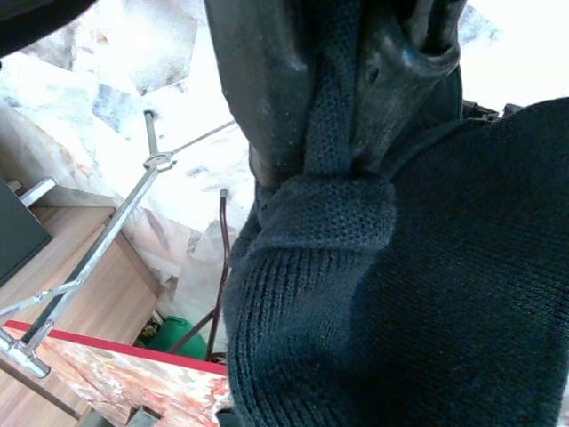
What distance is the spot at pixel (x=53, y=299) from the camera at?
About 71.4 centimeters.

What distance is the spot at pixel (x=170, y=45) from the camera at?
About 96.2 centimeters.

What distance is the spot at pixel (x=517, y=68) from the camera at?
About 80.1 centimeters.

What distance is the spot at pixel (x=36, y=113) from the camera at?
About 125.9 centimeters.

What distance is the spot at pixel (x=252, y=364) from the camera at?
About 6.4 centimeters.

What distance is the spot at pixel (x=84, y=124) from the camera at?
About 122.9 centimeters.

